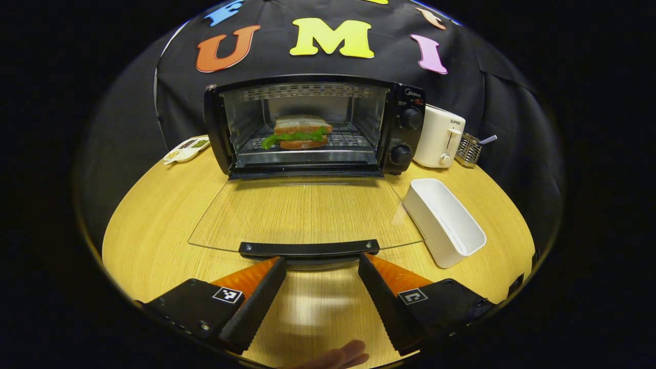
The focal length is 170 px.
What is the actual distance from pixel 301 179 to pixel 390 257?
0.198 meters

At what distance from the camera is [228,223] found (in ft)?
0.656

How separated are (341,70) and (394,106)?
0.460 meters

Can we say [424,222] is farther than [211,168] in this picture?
No

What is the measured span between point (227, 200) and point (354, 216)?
0.203 meters

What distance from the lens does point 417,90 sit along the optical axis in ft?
0.547

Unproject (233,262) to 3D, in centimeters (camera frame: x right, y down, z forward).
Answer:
(-10.9, 10.0, 15.4)

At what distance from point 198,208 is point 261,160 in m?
0.147

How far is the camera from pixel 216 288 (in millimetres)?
63

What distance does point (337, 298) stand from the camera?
0.426 feet

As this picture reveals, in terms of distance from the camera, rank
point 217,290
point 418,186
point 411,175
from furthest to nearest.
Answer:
1. point 411,175
2. point 418,186
3. point 217,290

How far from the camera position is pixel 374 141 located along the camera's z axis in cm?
25.8

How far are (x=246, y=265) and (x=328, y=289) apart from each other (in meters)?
0.097

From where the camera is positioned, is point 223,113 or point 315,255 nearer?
point 315,255

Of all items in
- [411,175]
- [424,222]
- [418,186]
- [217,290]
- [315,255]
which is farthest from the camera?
[411,175]

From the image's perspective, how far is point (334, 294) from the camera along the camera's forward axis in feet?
0.439

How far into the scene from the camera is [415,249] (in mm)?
174

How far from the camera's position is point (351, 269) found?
158mm

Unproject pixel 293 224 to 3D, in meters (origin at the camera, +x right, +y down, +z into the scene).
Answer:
(-0.042, 0.054, 0.206)

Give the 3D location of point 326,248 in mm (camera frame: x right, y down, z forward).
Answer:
(1, 66, 148)

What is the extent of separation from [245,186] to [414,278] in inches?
11.06

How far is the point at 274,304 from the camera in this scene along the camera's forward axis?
0.120m

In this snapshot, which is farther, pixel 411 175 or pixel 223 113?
pixel 411 175
